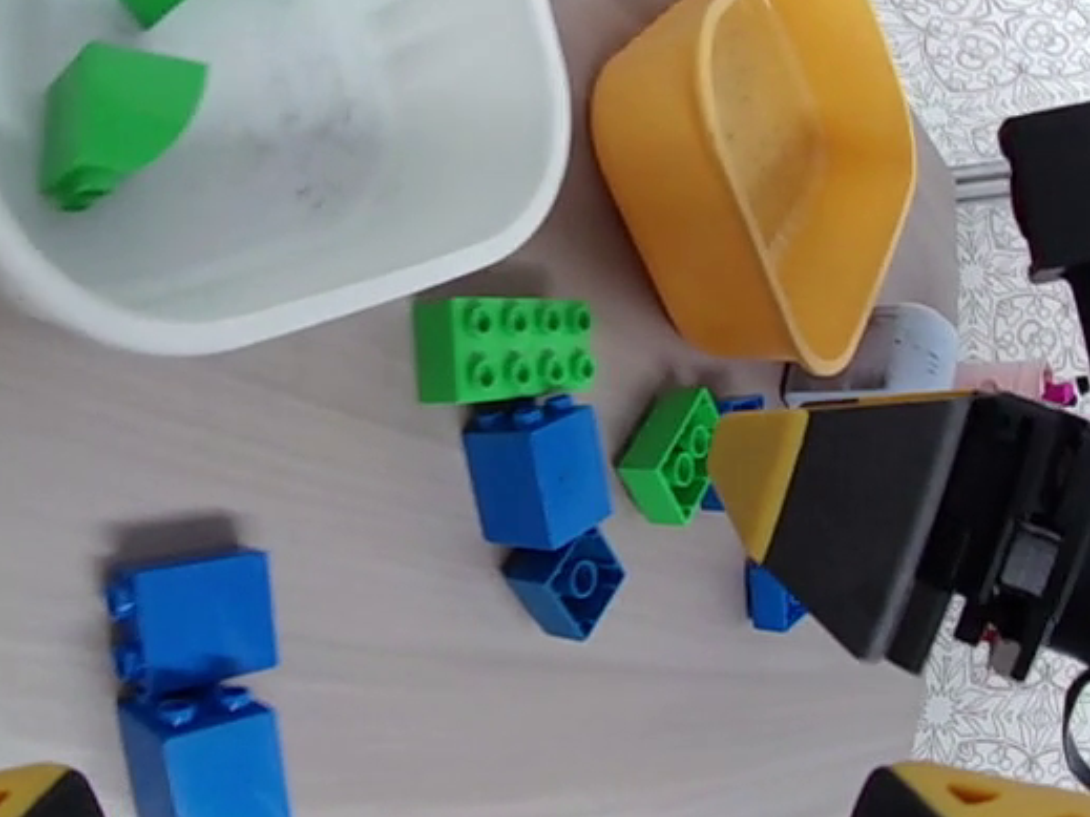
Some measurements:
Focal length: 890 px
Would the blue brick @ 536,454 make it through a 2.7 cm-wide passage? -> No
How far does the camera sit from the green brick @ 484,347 in centimetres? -> Approx. 27.6 cm
Would you mind estimating how wide the green brick @ 484,347 is in centimetres? -> Approx. 3.2 cm
